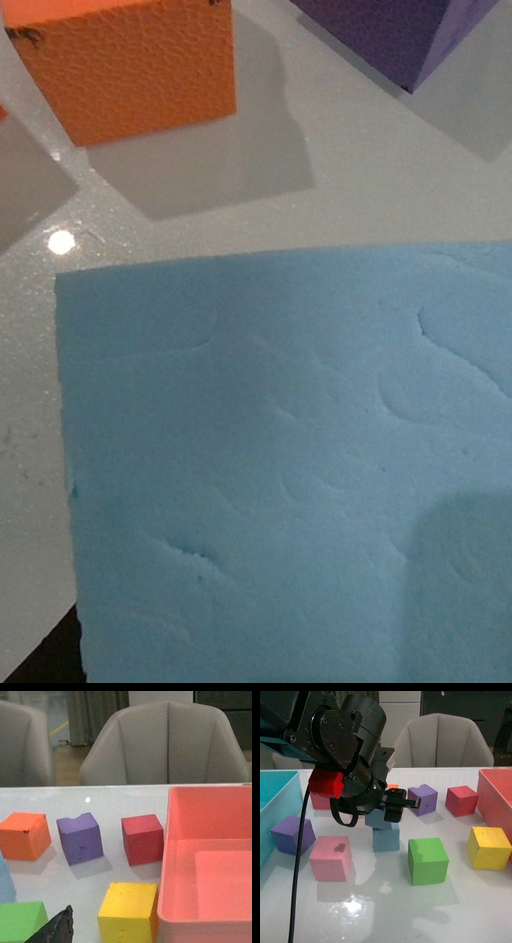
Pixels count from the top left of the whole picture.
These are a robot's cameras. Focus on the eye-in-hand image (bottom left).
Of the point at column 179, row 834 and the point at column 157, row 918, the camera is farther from the point at column 179, row 834.
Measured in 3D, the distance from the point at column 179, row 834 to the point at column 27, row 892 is eleven inches.
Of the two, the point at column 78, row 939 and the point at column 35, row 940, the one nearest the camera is the point at column 35, row 940.
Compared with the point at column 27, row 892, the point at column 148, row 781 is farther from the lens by twenty-two inches.
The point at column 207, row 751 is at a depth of forty-one inches.
